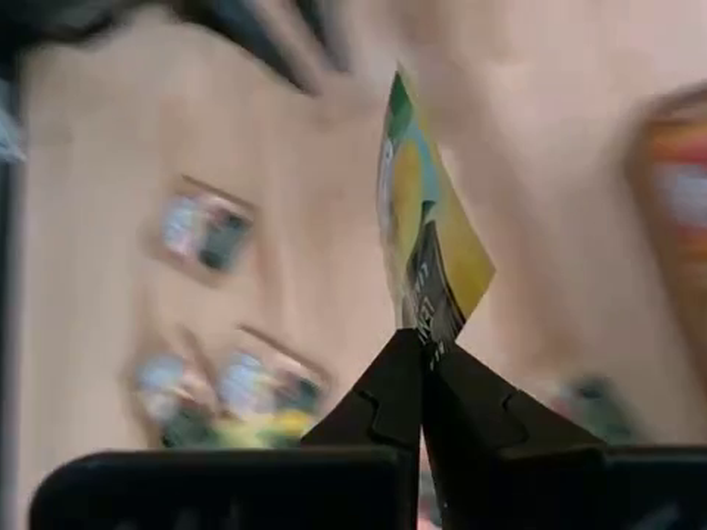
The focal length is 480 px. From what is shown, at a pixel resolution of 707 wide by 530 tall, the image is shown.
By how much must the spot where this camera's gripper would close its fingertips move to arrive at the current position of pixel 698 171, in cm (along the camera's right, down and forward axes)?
(15.1, -6.4, 11.2)

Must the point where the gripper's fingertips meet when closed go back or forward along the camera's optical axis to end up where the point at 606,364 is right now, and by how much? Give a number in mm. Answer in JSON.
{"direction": "forward", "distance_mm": 145}

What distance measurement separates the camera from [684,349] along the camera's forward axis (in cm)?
24.2

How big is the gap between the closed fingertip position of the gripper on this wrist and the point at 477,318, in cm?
18.3

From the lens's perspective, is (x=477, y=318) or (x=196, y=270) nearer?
(x=477, y=318)

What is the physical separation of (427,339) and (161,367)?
281 mm

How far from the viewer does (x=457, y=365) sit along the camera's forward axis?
8.3cm

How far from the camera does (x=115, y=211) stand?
0.384 metres

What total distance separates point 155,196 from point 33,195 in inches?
4.90

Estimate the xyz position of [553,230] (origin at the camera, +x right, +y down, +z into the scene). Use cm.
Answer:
(12.0, -2.1, 27.9)

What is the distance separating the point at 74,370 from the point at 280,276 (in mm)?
174

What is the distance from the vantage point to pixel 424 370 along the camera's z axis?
0.084m

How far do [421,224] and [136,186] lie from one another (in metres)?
0.338

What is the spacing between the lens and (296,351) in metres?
0.311

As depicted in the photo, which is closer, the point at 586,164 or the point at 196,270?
the point at 586,164

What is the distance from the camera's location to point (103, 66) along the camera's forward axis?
42.8 centimetres

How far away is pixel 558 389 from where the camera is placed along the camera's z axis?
25.8 centimetres

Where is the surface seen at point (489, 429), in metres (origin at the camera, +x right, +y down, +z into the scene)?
(0.018, 0.021, 0.061)

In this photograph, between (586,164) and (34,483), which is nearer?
(586,164)

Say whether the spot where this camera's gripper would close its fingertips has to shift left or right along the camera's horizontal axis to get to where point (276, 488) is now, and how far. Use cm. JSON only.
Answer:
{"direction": "left", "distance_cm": 2.3}

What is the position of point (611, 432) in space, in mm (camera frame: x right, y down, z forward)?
(137, 89, 244)

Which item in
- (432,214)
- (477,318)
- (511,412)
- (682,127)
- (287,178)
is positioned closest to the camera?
(511,412)

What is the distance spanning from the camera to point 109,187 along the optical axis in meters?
0.392

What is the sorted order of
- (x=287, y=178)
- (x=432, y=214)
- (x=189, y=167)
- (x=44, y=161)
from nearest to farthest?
1. (x=432, y=214)
2. (x=287, y=178)
3. (x=189, y=167)
4. (x=44, y=161)

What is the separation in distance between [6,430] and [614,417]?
416 mm

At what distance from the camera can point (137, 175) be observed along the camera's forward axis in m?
0.386

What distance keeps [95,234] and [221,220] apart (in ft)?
0.368
